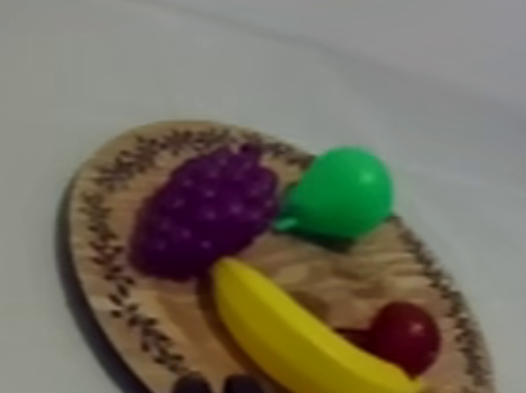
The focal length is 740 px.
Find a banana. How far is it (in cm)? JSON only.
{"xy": [310, 359], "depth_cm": 39.2}
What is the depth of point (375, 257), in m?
0.561
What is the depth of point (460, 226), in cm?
69.2
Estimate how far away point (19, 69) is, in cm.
54.1
